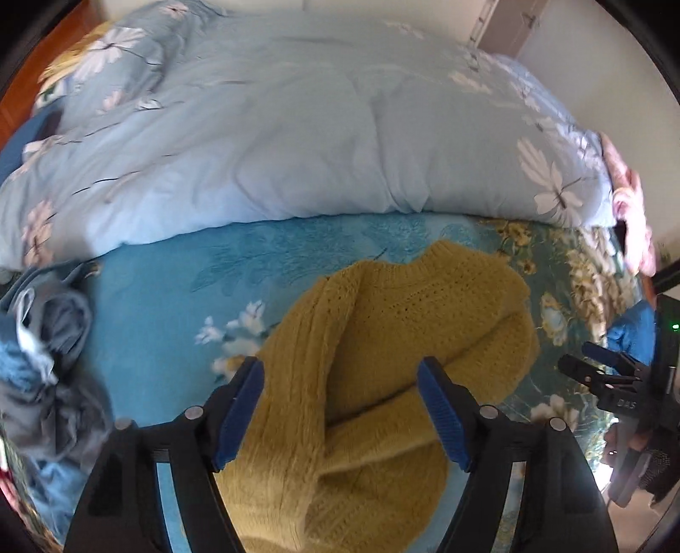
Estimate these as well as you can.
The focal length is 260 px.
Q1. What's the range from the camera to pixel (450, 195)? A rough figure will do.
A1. about 11 in

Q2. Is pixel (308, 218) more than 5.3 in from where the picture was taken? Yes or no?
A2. yes

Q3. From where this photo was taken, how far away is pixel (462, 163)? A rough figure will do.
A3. about 11 in

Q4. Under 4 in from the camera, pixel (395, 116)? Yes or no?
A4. no

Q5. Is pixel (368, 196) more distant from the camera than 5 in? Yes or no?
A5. yes

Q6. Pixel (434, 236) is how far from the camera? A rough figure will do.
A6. about 10 in

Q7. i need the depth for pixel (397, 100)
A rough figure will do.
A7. about 10 in

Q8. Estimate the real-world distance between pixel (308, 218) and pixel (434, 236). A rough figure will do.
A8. about 5 in

